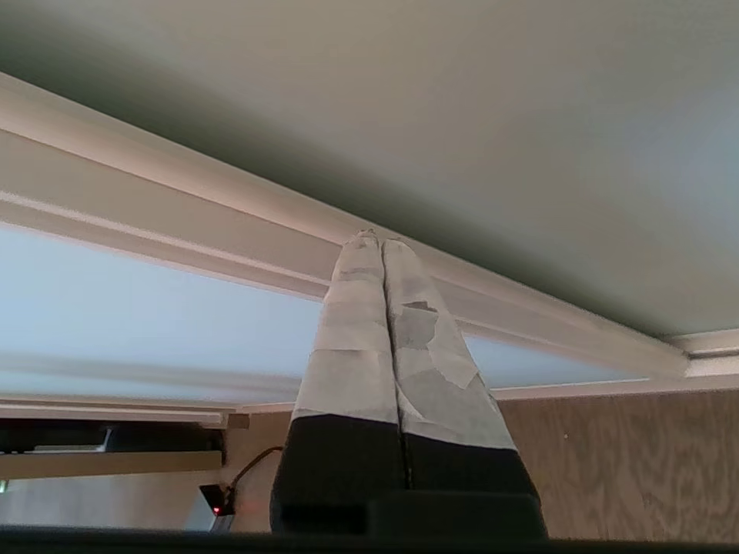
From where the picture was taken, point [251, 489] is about 1112 millimeters away.
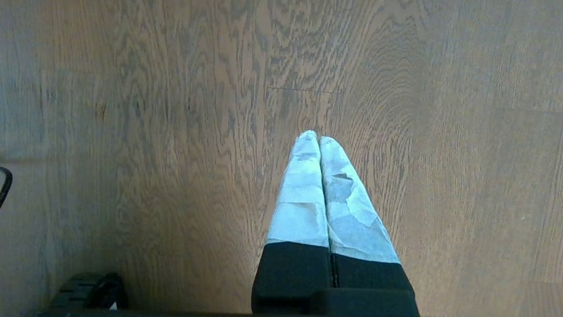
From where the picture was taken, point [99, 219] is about 577 millimeters away.
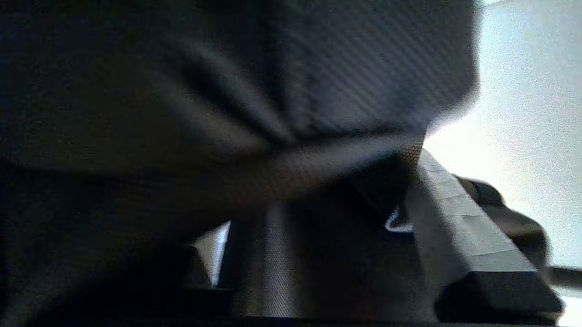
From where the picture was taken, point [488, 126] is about 604 millimeters away.
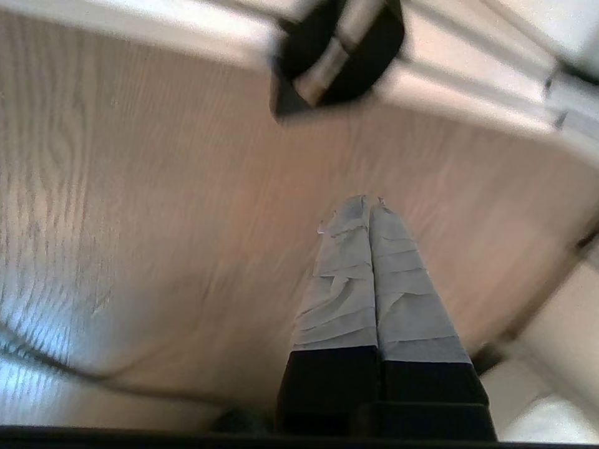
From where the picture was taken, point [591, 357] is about 1926 millimeters away.
